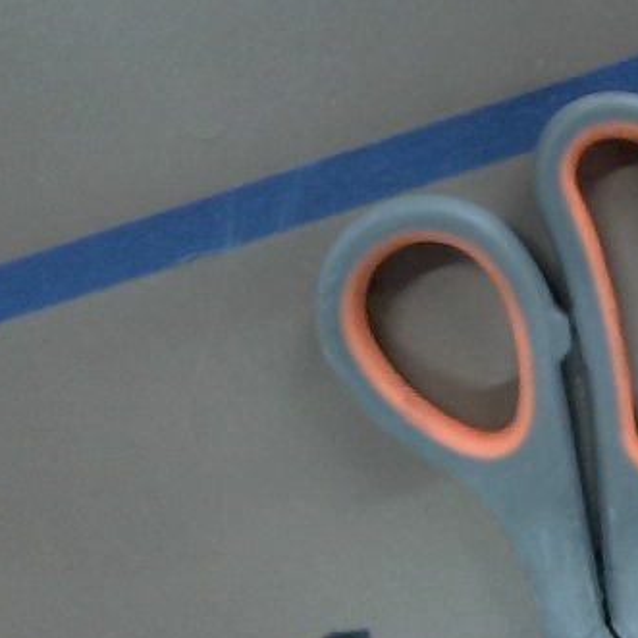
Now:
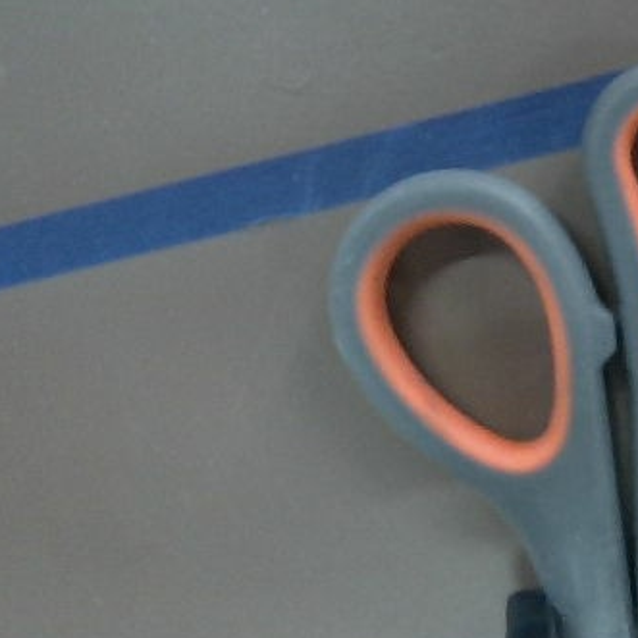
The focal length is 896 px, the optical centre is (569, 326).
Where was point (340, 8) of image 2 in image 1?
[243, 65]
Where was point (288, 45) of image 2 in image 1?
[199, 101]
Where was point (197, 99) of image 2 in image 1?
[121, 155]
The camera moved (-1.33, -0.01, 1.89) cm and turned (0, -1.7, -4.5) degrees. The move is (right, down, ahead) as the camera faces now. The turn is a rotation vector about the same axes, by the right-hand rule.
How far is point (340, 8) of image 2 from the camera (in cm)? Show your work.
In image 1: (243, 65)
Lens distortion: small
Without the rotation = (243, 65) rotated by (0, 1.7, 4.5) degrees = (294, 44)
Parallax in x = 294 - 340 = -46 px
Pixels from centre = 294 - 569 = -275 px
Depth = (focal length · move right - pixels from centre · move ahead) / parallax = (896 · (-1.33) - (-275) · 1.89) / (-46) = (-1191.68 - (-519.75)) / (-46) = -671.93 / (-46) = 14.6 cm
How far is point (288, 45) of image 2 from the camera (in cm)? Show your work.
In image 1: (199, 101)
Lens distortion: small
Without the rotation = (199, 101) rotated by (0, 1.7, 4.5) degrees = (248, 77)
Parallax in x = 248 - 288 = -40 px
Pixels from centre = 248 - 569 = -321 px
Depth = (focal length · move right - pixels from centre · move ahead) / parallax = (896 · (-1.33) - (-321) · 1.89) / (-40) = (-1191.68 - (-606.69)) / (-40) = -584.99 / (-40) = 14.6 cm
